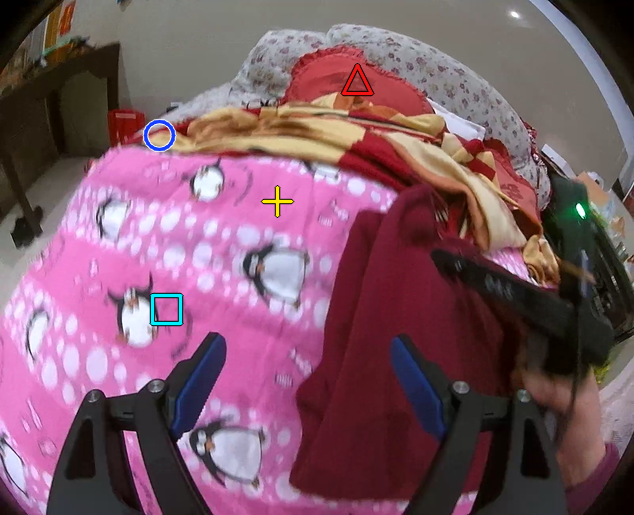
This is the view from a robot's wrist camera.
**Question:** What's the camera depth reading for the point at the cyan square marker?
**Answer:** 0.151 metres

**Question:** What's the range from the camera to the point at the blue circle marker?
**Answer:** 0.252 metres

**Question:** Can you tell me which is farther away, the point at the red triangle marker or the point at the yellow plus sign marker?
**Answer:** the point at the red triangle marker

